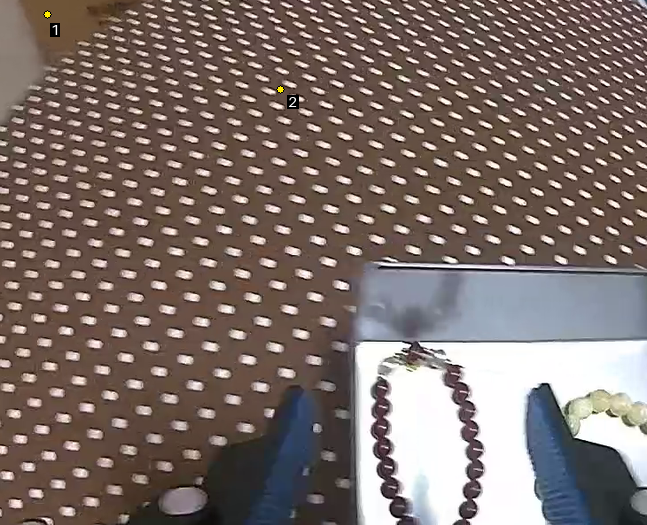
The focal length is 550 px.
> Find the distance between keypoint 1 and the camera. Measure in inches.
37.4 inches
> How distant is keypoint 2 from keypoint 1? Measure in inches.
37.8 inches
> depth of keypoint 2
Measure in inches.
11.3 inches
